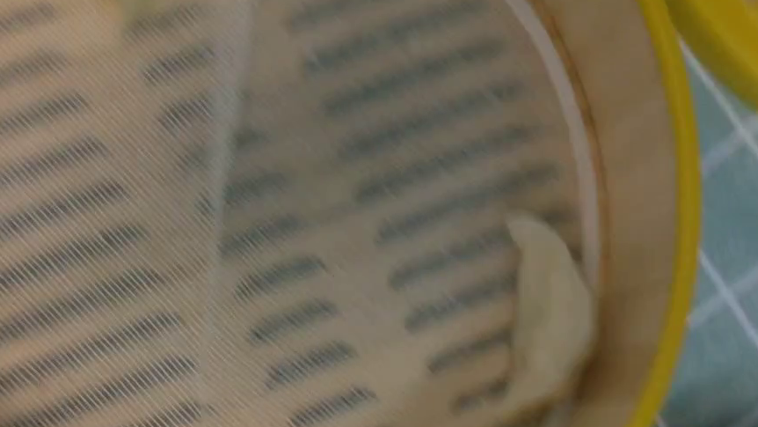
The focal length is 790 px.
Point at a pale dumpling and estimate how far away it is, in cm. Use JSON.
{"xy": [545, 314], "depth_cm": 24.7}
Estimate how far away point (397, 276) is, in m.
0.246
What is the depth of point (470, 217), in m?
0.250
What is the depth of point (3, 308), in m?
0.229
